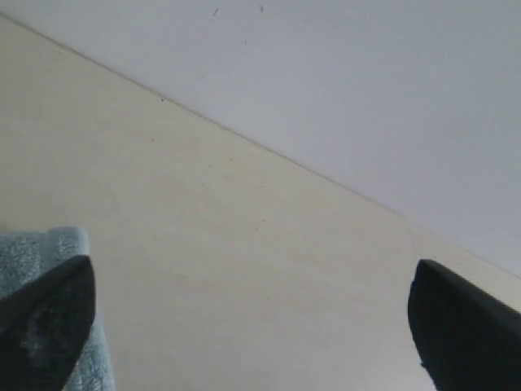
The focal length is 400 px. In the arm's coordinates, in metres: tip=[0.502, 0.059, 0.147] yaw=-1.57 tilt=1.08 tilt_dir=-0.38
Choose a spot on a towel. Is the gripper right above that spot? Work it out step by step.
Towel: pixel (29, 254)
Spot straight below the gripper: (93, 361)
Error right in the image ≈ -0.046 m
Error up in the image ≈ 0.049 m
Image right, in the arm's axes = (cos(yaw), sin(yaw)) = (cos(-1.57), sin(-1.57)) = (0.001, -1.000)
Image up, in the arm's axes = (-sin(yaw), cos(yaw)) = (1.000, 0.001)
Move = error right × image right + error up × image up = -0.046 × (0.001, -1.000) + 0.049 × (1.000, 0.001) = (0.049, 0.046) m
New position = tip + move = (0.502, 0.059) + (0.049, 0.046) = (0.551, 0.105) m
Length of the move = √(0.049² + 0.046²) = 0.067 m
Lined up (within 0.02 m)? 0.067 ≥ 0.02, so no
